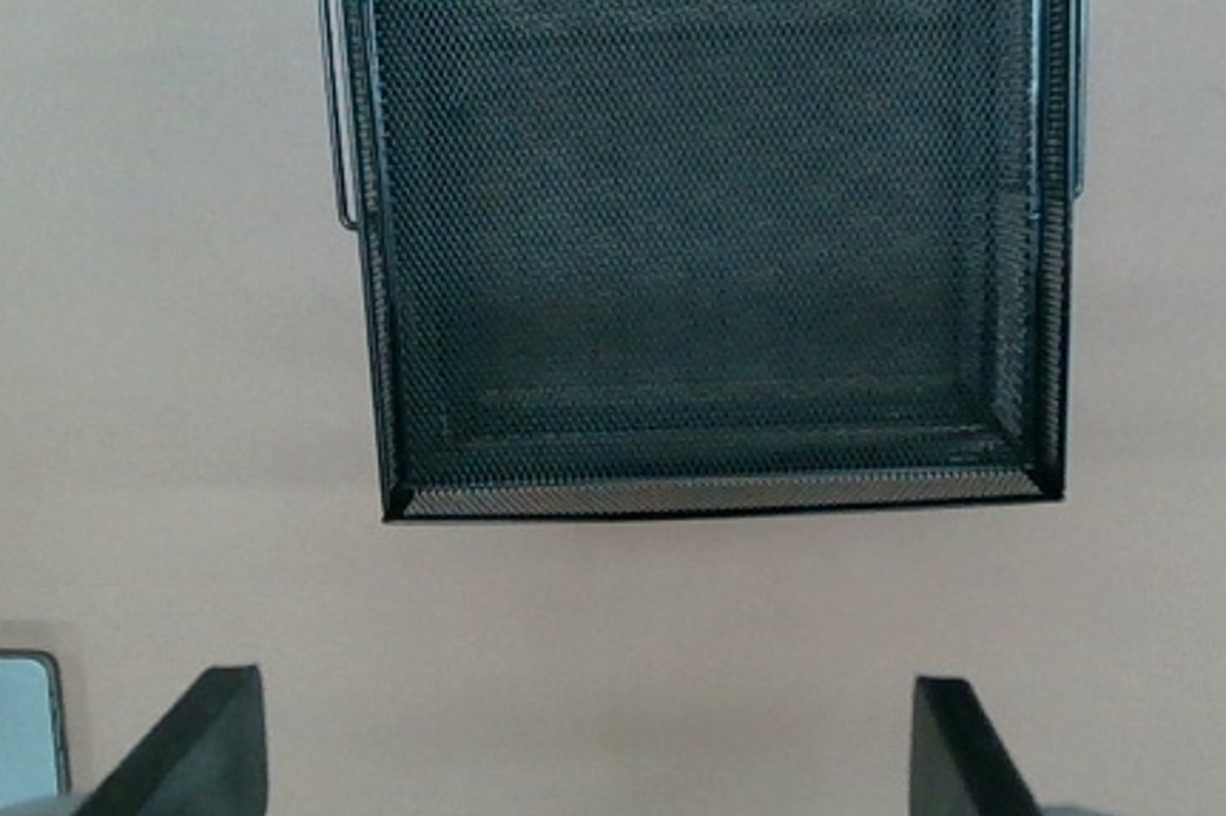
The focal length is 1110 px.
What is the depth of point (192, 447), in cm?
55.3
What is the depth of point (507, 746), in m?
0.58
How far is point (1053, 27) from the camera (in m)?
0.38
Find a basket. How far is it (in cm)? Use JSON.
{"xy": [772, 251], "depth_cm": 52.9}
